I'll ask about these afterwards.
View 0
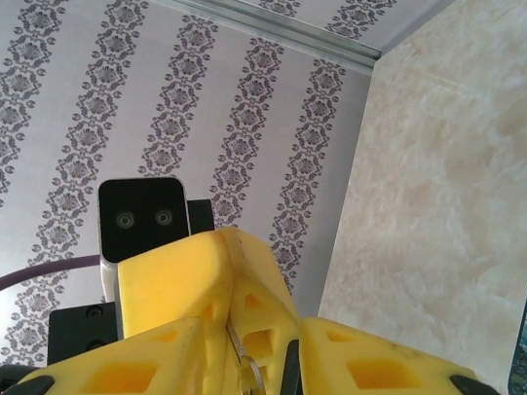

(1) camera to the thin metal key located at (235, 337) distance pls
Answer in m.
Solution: About 0.101 meters.
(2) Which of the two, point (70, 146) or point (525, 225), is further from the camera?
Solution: Point (70, 146).
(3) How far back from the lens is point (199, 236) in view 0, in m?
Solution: About 0.102 meters.
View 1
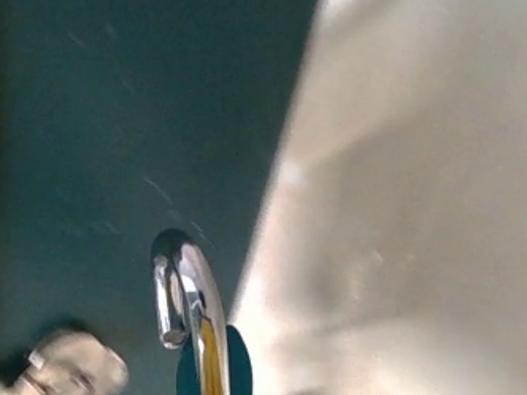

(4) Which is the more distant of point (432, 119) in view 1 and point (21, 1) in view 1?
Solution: Point (432, 119) in view 1.
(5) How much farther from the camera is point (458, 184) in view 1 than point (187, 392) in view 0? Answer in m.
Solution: 0.025 meters.
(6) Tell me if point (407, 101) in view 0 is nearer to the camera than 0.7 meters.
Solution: Yep.
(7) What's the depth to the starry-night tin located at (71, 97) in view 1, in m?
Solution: About 0.088 meters.
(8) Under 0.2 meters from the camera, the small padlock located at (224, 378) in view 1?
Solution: Yep.
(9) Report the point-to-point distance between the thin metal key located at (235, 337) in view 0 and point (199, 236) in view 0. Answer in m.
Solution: About 0.028 meters.
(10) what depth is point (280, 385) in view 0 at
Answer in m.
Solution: About 0.116 meters.
